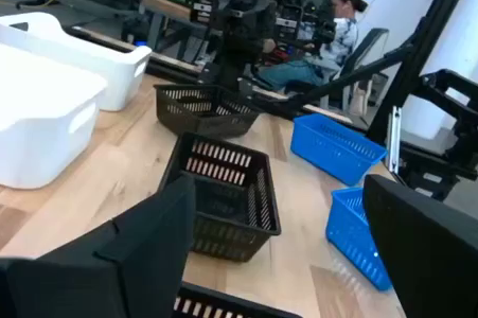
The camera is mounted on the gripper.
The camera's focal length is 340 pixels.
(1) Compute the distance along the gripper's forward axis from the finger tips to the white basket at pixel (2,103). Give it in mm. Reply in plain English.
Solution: For the fingertips to be even with the white basket at pixel (2,103), the arm must advance 292 millimetres.
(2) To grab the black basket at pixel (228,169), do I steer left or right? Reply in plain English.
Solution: From the hand's current position, the black basket at pixel (228,169) is to the left.
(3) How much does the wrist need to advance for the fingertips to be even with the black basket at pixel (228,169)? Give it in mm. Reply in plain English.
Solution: Ignoring sideways offset, the black basket at pixel (228,169) is ahead of the fingertips along the gripper's pointing direction by 301 millimetres.
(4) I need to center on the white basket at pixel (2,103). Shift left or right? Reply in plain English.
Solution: To center on the white basket at pixel (2,103), the arm must translate left.
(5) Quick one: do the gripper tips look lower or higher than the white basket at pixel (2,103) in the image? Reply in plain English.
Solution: The gripper tips are lower in the image.
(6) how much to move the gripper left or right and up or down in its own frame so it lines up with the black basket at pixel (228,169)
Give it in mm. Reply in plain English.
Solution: To center the black basket at pixel (228,169) on the tool axis, the gripper moves 35 millimetres left and 140 millimetres down.
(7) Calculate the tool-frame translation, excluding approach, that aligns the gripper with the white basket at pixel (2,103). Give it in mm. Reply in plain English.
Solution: The sideways and vertical offset from the gripper's axis to the white basket at pixel (2,103) is 301 millimetres left and 50 millimetres down.
